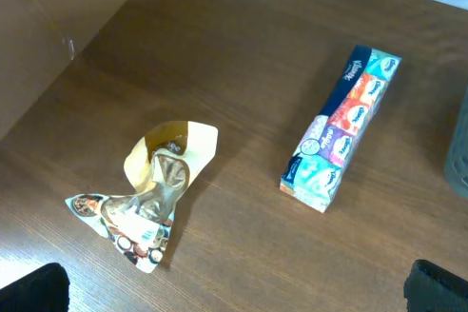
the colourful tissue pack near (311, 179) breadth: 0.067 metres
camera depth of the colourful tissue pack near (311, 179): 0.398 metres
